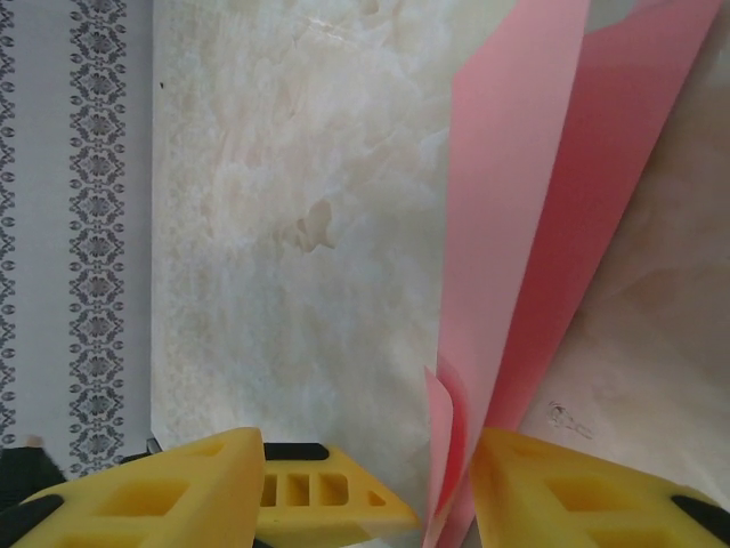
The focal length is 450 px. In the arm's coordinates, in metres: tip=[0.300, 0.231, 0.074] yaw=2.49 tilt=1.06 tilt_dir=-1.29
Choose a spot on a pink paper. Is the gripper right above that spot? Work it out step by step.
Pink paper: pixel (634, 65)
Going straight down, the gripper lands at: (547, 411)
Offset right in the image: about 0.033 m
Offset up in the image: about 0.087 m
Image right, in the arm's axes = (cos(yaw), sin(yaw)) = (cos(2.49), sin(2.49)) = (-0.795, 0.606)
Image up, in the arm's axes = (-sin(yaw), cos(yaw)) = (-0.606, -0.795)
Move = offset right * image right + offset up * image up = 0.033 * (-0.795, 0.606) + 0.087 * (-0.606, -0.795) = (-0.079, -0.049) m
Goal = tip + move = (0.300, 0.231) + (-0.079, -0.049) = (0.221, 0.182) m
Length of the move = sqrt((-0.079)^2 + (-0.049)^2) = 0.093 m
Lined up (within 0.02 m)? 0.093 >= 0.02, so no
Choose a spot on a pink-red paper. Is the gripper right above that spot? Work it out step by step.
Pink-red paper: pixel (609, 85)
Going straight down, the gripper lands at: (547, 411)
Offset right in the image: about 0.028 m
Offset up in the image: about 0.084 m
Image right, in the arm's axes = (cos(yaw), sin(yaw)) = (cos(2.49), sin(2.49)) = (-0.795, 0.606)
Image up, in the arm's axes = (-sin(yaw), cos(yaw)) = (-0.606, -0.795)
Move = offset right * image right + offset up * image up = 0.028 * (-0.795, 0.606) + 0.084 * (-0.606, -0.795) = (-0.073, -0.050) m
Goal = tip + move = (0.300, 0.231) + (-0.073, -0.050) = (0.227, 0.181) m
Length of the move = sqrt((-0.073)^2 + (-0.050)^2) = 0.088 m
Lined up (within 0.02 m)? 0.088 >= 0.02, so no
